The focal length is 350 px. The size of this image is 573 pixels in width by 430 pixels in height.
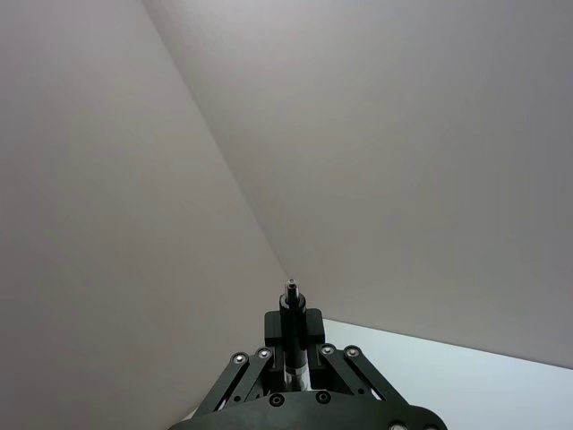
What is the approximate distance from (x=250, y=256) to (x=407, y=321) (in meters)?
0.491

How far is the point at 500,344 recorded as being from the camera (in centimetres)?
51.9

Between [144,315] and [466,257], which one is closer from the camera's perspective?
[466,257]

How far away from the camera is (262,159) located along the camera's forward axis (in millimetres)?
790

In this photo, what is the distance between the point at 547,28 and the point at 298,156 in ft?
1.401

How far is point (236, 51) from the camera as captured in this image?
26.69 inches

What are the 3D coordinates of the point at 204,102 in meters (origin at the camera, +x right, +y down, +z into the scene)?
(-0.201, -0.282, 0.881)

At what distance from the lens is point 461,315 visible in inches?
21.74

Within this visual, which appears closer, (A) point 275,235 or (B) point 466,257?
(B) point 466,257

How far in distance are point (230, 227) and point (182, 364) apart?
1.232ft

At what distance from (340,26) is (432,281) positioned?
408mm

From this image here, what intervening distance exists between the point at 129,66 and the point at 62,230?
445 millimetres

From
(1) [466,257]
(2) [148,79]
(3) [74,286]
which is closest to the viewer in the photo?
(1) [466,257]

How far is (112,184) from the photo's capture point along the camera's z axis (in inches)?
33.39

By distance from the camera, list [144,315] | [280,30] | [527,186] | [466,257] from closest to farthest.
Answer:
[527,186] → [466,257] → [280,30] → [144,315]

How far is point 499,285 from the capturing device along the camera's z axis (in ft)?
1.557

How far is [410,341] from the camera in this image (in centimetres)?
67.2

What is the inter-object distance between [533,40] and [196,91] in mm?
737

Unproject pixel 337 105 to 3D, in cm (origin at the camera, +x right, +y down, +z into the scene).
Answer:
(8.1, -17.1, 54.6)

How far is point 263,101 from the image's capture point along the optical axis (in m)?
0.689

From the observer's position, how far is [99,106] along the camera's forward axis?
85.4 centimetres

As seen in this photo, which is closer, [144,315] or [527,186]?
[527,186]

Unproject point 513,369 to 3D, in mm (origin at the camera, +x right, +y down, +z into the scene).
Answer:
(325, 220, 497)
